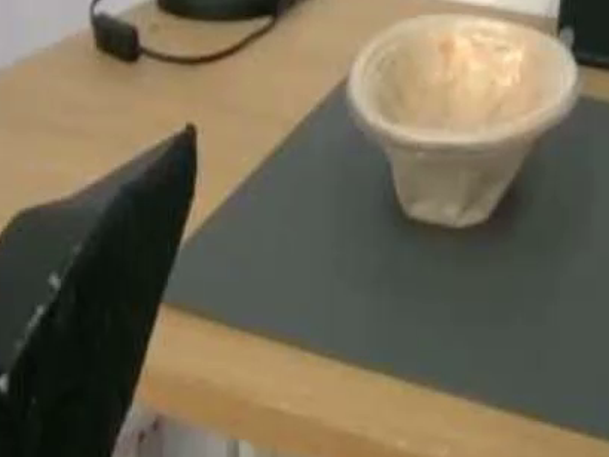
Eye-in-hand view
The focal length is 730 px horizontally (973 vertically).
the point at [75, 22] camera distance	113.6 centimetres
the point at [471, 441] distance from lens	33.3 centimetres
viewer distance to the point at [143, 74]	67.6 centimetres
